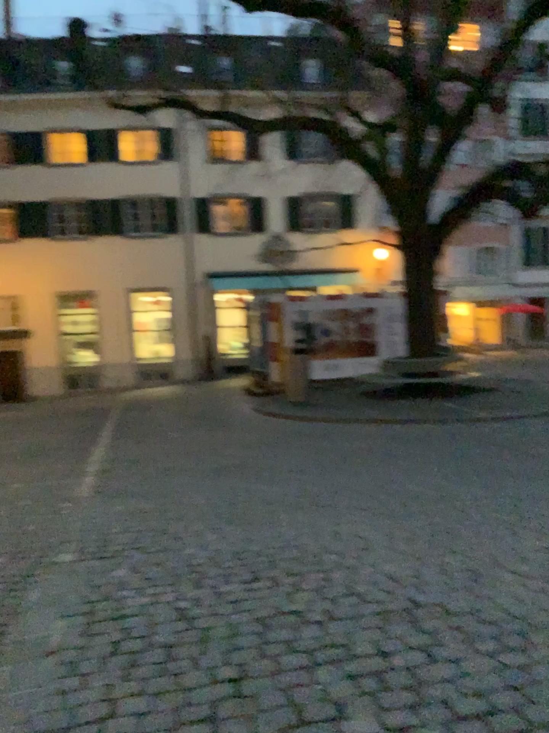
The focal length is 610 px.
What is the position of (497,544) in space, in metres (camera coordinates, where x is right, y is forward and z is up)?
(1.42, 3.88, -1.18)

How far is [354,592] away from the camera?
324 cm

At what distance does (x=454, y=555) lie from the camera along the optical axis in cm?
371

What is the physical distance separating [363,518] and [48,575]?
219cm

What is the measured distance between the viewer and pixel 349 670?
2492 millimetres

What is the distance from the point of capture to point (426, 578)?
11.1 ft

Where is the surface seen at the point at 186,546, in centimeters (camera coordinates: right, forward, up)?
(-59, 409, -126)

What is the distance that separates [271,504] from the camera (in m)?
4.97

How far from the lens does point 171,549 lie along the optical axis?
4.05m

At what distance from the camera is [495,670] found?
245 cm

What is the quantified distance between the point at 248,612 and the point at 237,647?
13.1 inches

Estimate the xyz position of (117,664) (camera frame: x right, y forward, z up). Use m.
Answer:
(-0.68, 2.65, -1.33)

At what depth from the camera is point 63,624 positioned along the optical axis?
10.0ft

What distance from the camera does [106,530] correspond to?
4535mm
